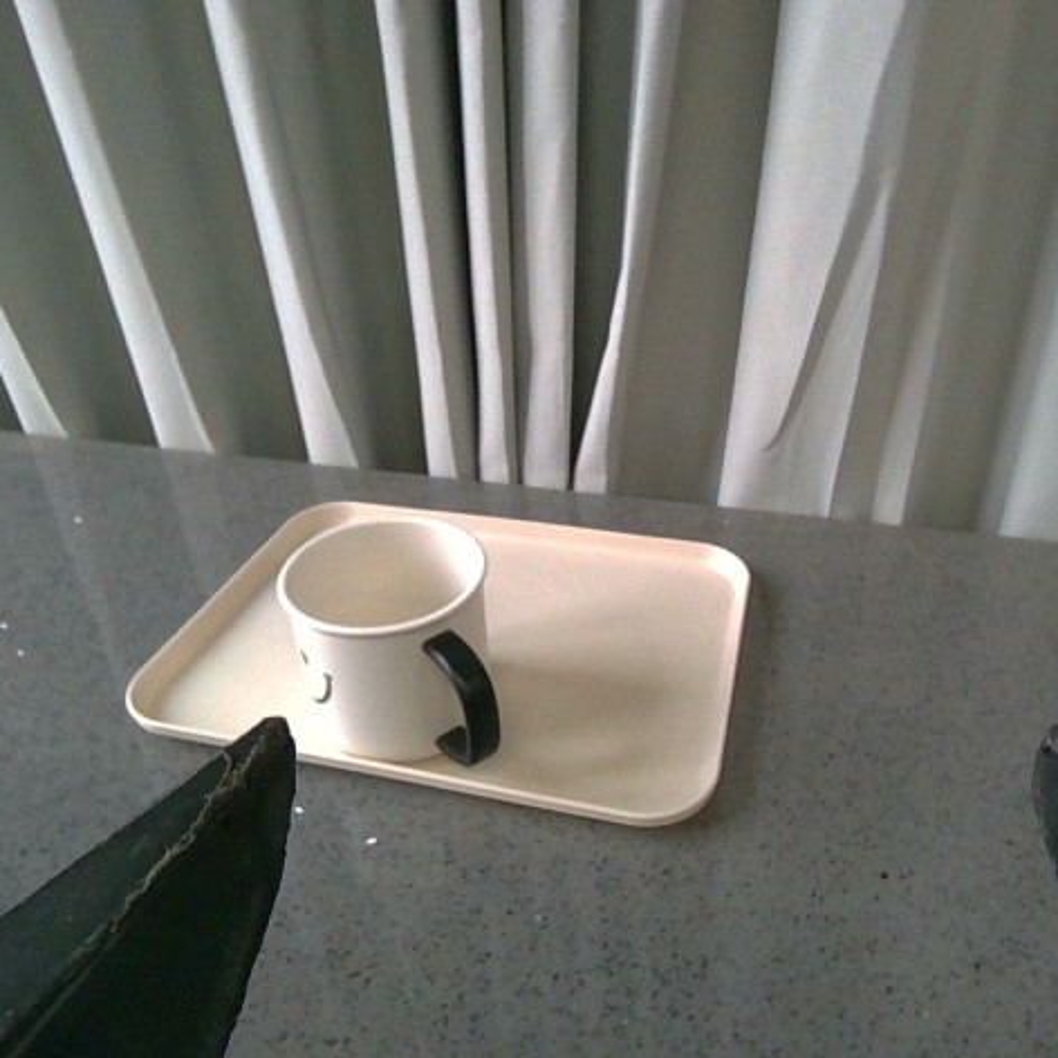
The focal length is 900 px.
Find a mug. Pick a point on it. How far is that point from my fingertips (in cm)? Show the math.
Where the fingertips would meet: pixel (662, 749), depth ≈ 10.0 cm
Mug: pixel (379, 595), depth ≈ 46.6 cm
Forward = object depth − fingertip depth = 46.6 − 10.0 = 36.6 cm
Right of the fingertips ≈ -11.9 cm
Down from the fingertips ≈ 0.2 cm
Total distance = √(forward² + right² + down²) = √(36.6² + (-11.9)² + 0.2²) = 38.5 cm
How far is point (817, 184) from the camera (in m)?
0.487
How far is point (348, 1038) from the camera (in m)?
0.318
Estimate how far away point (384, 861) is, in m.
0.384
